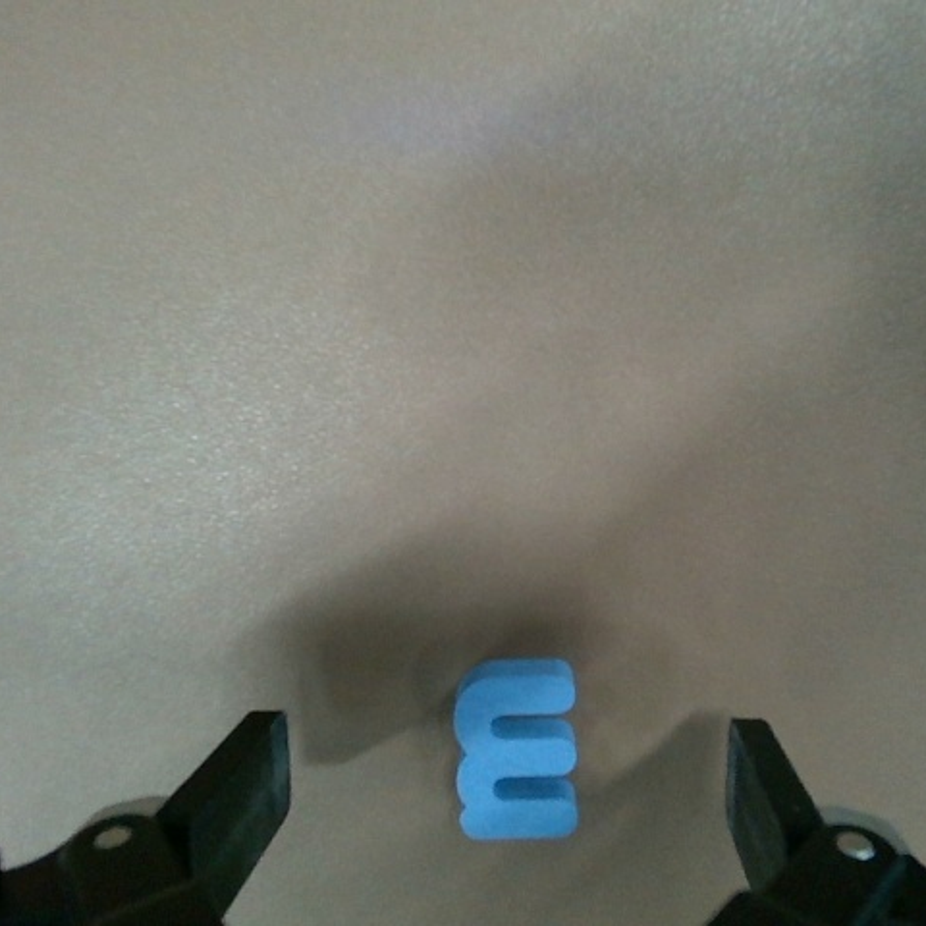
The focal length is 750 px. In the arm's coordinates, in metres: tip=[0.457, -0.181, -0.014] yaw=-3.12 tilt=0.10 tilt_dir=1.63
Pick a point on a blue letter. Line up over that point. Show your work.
Blue letter: pixel (516, 749)
Going straight down, the gripper lands at: (508, 753)
Offset right in the picture ≈ 0.003 m
Offset up in the picture ≈ 0.009 m
Picture right, in the arm's axes = (cos(yaw), sin(yaw)) = (cos(-3.12), sin(-3.12)) = (-1.000, -0.022)
Picture up, in the arm's axes = (-sin(yaw), cos(yaw)) = (0.022, -1.000)
Move = offset right * picture right + offset up * picture up = 0.003 * (-1.000, -0.022) + 0.009 * (0.022, -1.000) = (-0.003, -0.009) m
Target = tip + move = (0.457, -0.181) + (-0.003, -0.009) = (0.454, -0.190) m
Distance to move = sqrt((-0.003)^2 + (-0.009)^2) = 0.009 m
Lined up already (within 0.02 m)? 0.009 < 0.02, so yes
